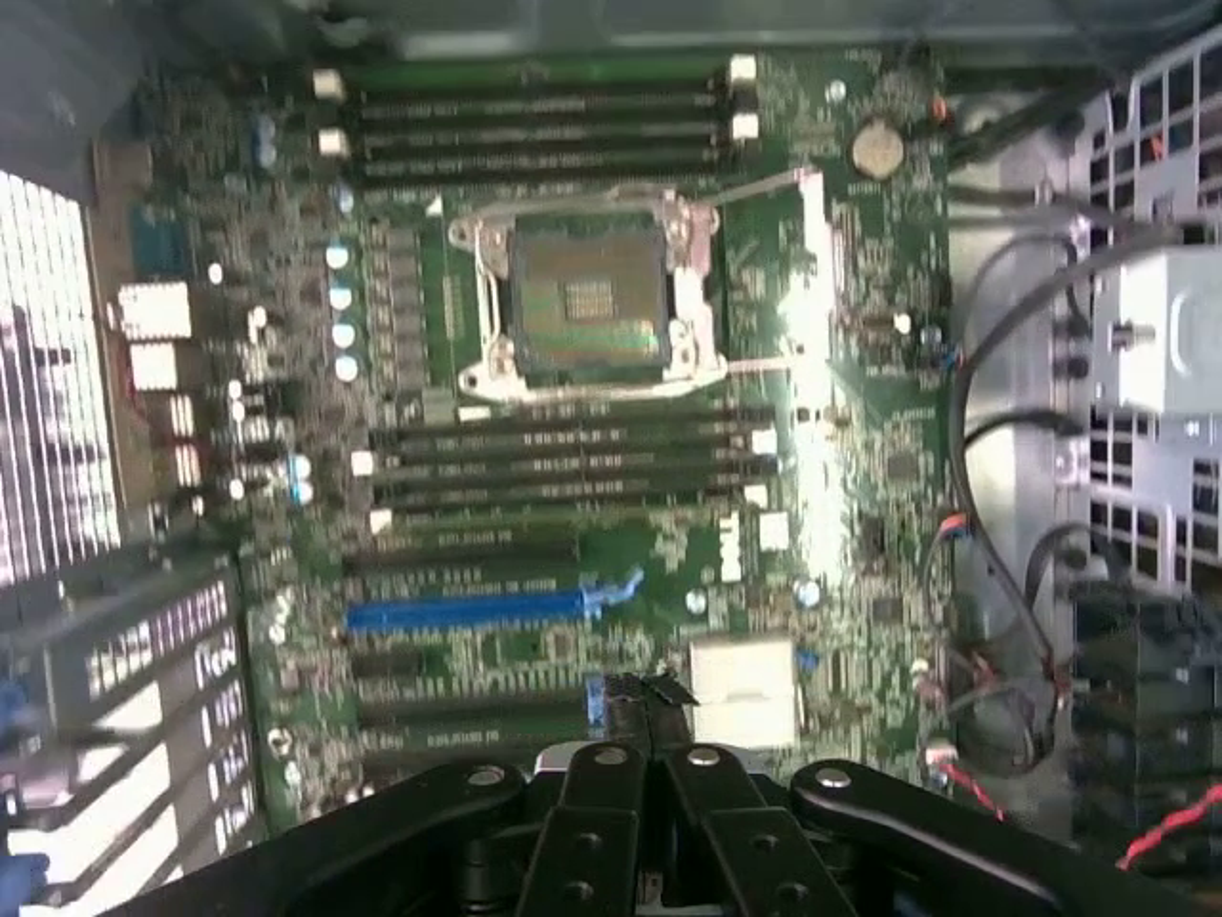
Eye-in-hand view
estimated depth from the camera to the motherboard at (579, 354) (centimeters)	29
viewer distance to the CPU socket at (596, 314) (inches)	11
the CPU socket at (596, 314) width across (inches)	3
